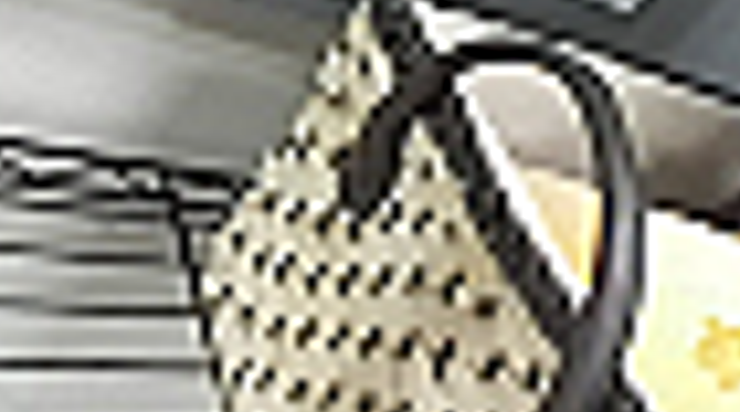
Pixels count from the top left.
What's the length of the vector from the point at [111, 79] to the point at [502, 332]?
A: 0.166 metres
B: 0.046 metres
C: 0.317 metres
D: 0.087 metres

C

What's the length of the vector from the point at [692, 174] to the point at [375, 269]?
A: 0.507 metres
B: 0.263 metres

B

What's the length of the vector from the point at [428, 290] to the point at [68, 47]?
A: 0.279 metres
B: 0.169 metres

A

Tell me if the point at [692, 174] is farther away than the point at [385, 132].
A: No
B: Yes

B

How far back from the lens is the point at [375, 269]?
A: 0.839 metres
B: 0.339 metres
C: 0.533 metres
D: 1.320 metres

B

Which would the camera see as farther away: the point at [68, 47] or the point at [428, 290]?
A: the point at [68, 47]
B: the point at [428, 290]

A

